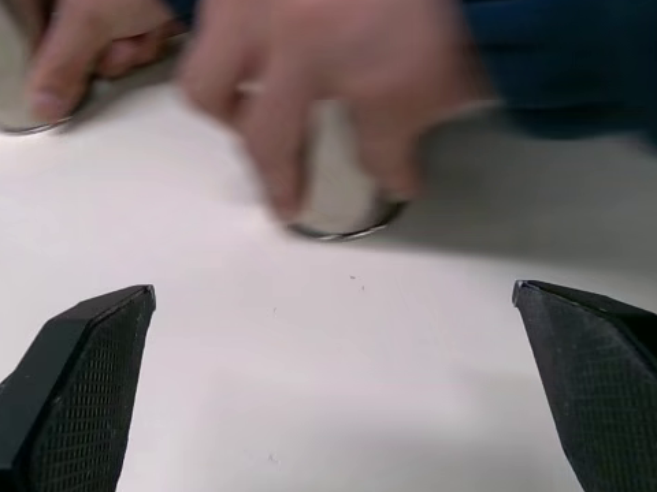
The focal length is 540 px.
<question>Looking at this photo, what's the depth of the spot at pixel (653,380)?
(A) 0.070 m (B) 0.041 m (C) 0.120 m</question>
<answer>(A) 0.070 m</answer>
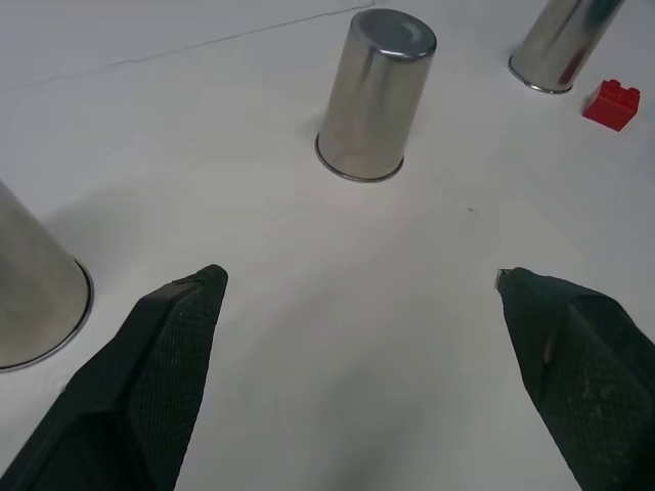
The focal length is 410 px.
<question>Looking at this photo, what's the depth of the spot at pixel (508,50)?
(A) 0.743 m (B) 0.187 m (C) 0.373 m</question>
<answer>(C) 0.373 m</answer>
